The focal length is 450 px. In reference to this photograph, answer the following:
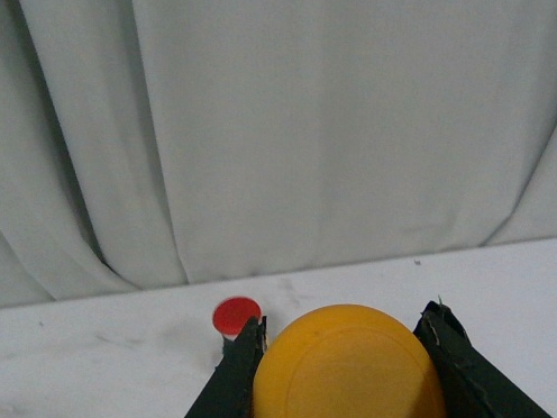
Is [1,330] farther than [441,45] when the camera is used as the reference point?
Yes

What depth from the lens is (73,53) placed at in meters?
0.298

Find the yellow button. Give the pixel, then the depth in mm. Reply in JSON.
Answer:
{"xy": [349, 397], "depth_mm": 74}

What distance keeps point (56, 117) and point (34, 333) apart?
0.234 metres

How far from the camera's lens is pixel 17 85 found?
310 mm

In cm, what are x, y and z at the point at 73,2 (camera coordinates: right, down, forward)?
(-12.6, -12.7, 27.9)

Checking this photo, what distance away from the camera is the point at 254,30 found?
30.6 cm

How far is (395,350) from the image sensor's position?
79 mm

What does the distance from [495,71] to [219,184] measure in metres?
0.237

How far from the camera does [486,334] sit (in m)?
0.406

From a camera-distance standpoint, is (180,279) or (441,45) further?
(180,279)

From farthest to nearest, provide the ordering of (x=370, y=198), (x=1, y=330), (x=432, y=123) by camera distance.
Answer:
(x=1, y=330) → (x=370, y=198) → (x=432, y=123)

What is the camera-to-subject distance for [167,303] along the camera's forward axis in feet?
1.523

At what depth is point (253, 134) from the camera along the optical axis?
0.356 meters

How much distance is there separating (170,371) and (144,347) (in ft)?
0.132

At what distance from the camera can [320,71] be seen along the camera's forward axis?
1.084ft

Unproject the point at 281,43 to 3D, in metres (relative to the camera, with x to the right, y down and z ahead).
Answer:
(0.002, -0.115, 0.314)

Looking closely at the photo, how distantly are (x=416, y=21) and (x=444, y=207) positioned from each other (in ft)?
0.630
